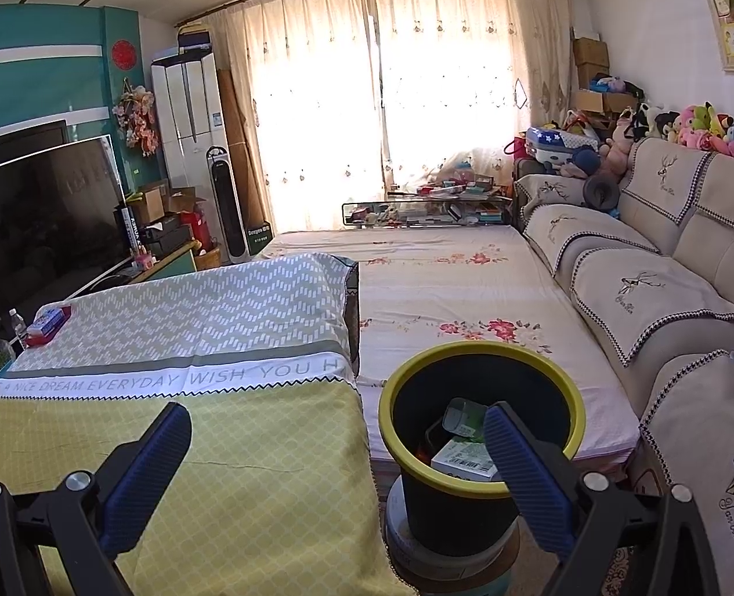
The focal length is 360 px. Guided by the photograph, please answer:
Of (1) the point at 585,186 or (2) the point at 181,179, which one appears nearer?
(1) the point at 585,186

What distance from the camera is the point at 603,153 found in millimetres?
1813

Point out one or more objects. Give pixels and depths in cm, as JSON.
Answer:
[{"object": "barcode label", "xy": [462, 461], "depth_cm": 36.0}, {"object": "round stacked stand", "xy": [451, 571], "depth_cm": 41.4}, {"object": "bin", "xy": [392, 392], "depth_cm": 38.8}]

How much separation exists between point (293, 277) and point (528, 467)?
1.661 ft

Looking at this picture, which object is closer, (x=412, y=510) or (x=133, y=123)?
(x=412, y=510)

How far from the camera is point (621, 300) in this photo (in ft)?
3.112

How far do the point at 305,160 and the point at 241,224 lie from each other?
0.778 metres

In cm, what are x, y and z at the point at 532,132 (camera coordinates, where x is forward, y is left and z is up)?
(203.1, -113.3, 110.8)

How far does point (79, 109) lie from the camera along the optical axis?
1527 millimetres

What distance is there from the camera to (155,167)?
2296 mm

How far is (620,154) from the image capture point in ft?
5.569

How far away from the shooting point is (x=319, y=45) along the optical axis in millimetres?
2320

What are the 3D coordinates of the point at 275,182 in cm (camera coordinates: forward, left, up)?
(289.4, 77.5, 99.7)

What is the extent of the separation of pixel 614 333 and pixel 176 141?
2892 millimetres

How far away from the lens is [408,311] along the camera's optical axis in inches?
58.67

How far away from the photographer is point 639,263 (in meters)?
1.042

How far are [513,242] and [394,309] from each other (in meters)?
1.099
